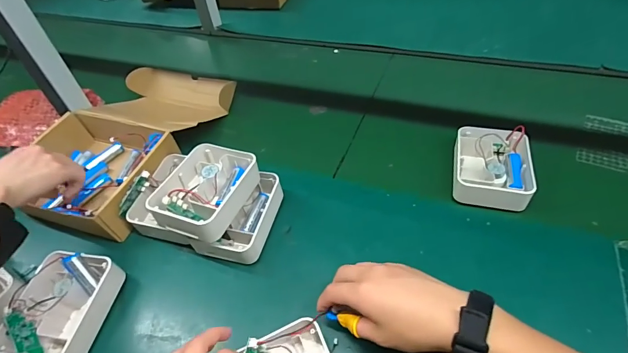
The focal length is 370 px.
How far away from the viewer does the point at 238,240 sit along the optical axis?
1.648 feet

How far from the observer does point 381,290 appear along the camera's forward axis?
33.6 cm

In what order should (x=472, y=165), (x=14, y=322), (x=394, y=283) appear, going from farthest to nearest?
(x=472, y=165) → (x=14, y=322) → (x=394, y=283)

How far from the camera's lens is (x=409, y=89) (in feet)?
2.387

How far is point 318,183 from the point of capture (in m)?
0.572

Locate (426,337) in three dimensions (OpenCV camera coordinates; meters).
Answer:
(0.095, 0.135, 0.311)

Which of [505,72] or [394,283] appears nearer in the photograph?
[394,283]

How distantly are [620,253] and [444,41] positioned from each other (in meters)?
0.559

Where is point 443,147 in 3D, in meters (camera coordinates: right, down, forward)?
(0.210, -0.048, 0.600)

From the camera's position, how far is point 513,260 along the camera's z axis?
0.458 m

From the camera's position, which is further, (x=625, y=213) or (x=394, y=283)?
(x=625, y=213)

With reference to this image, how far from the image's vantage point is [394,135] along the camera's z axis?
637 mm

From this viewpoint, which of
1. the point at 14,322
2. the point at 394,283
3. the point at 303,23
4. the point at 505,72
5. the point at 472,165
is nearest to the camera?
the point at 394,283

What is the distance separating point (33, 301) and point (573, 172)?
746 mm

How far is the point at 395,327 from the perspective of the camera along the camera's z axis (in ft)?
1.073

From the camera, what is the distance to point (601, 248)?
450mm

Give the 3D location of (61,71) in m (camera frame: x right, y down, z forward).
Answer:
(-0.414, -0.172, 0.604)

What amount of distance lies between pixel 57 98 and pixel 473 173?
0.675m

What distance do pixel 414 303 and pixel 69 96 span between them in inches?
25.28

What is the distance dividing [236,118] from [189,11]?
20.64 inches

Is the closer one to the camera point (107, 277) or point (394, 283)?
point (394, 283)

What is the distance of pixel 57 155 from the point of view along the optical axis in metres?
0.489

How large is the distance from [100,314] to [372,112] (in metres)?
0.523
